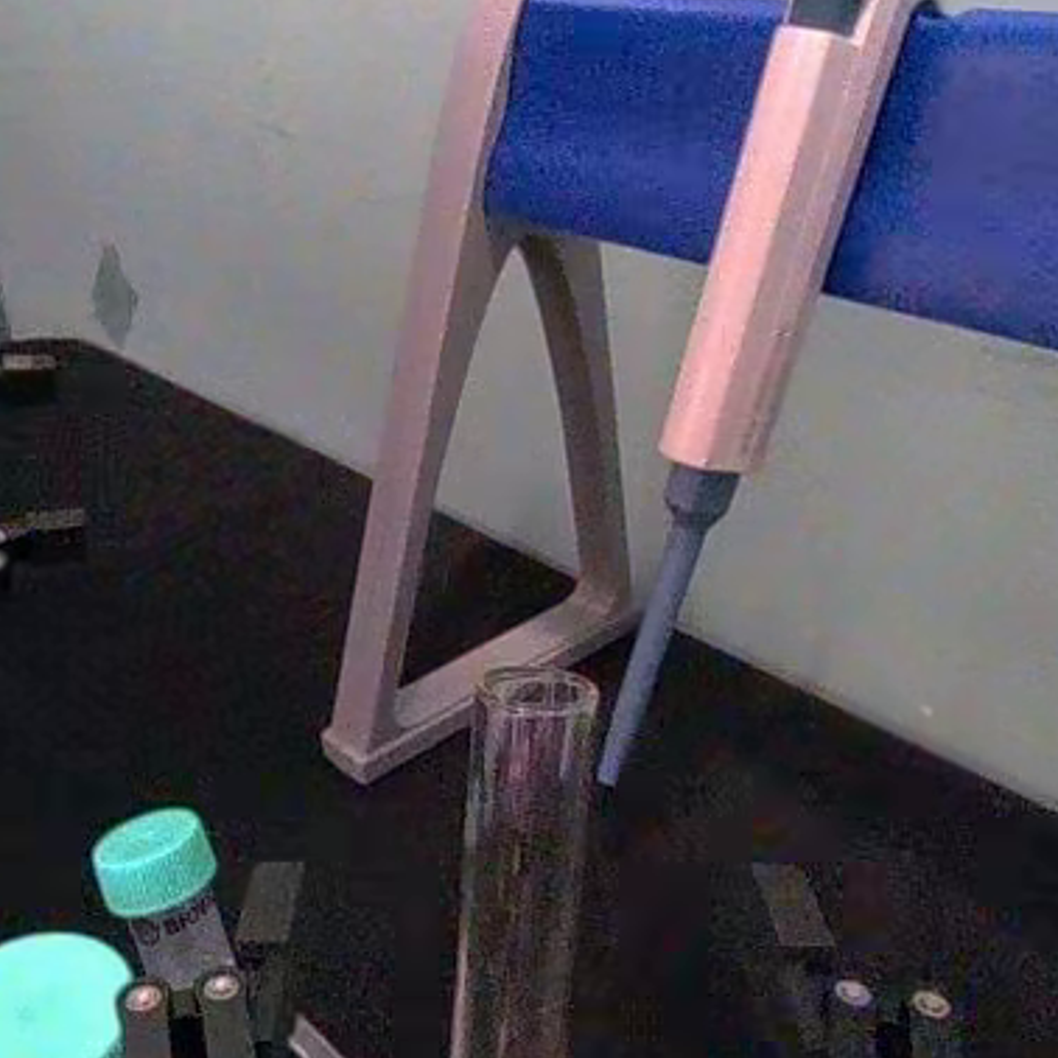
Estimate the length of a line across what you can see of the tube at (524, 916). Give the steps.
Real size ≈ 1.7 cm
Endpoints: (461, 911), (575, 921)
Size in the image = √((575 - 461)² + (921 - 911)²) = 114 px
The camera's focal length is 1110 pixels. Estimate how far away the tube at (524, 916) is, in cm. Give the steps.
Depth = focal length · real size / size in the image = 1110 · 1.7 / 114 = 16.6 cm
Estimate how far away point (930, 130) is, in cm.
25.0
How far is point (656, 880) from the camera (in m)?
0.375
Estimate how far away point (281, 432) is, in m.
0.703
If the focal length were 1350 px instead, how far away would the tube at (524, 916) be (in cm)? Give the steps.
Depth = focal length · real size / size in the image = 1350 · 1.7 / 114 = 20.1 cm
